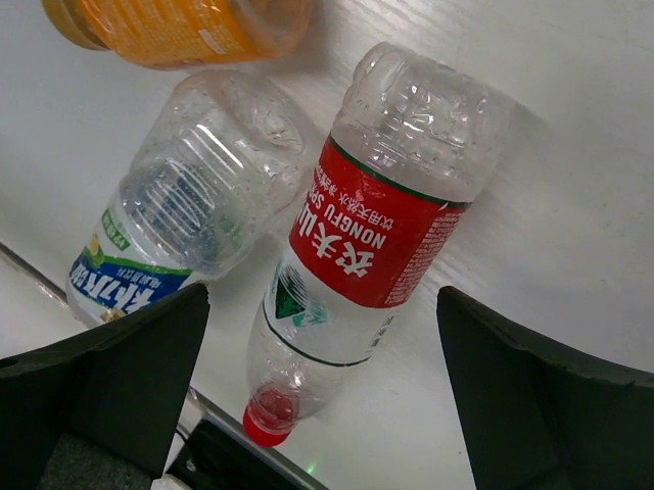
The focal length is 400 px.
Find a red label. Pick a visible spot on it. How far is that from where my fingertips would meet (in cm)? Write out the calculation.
Where the fingertips would meet: pixel (320, 293), depth ≈ 14.9 cm
Red label: pixel (366, 234), depth ≈ 14.7 cm
Forward = object depth - fingertip depth = 14.7 - 14.9 = -0.2 cm
Right of the fingertips ≈ 1.7 cm
Down from the fingertips ≈ -2.2 cm
Distance = √(forward² + right² + down²) = √((-0.2)² + 1.7² + (-2.2)²) = 2.8 cm
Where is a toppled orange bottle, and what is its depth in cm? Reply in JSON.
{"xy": [153, 33], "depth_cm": 15.0}
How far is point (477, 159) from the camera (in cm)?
14.7
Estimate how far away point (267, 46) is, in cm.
14.8
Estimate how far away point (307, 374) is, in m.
0.188
